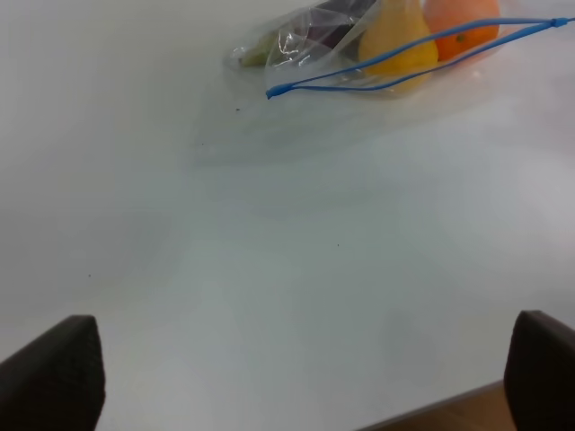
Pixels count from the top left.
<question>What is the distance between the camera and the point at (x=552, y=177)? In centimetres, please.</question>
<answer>47.0 cm</answer>
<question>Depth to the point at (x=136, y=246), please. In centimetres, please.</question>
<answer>41.1 cm</answer>
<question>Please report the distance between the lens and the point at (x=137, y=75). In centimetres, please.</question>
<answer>51.9 cm</answer>
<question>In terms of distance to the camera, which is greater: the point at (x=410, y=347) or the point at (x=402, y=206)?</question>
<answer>the point at (x=402, y=206)</answer>
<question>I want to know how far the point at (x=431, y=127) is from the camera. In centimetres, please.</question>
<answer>50.1 cm</answer>
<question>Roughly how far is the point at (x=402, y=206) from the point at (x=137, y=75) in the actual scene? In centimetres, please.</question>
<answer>27.7 cm</answer>
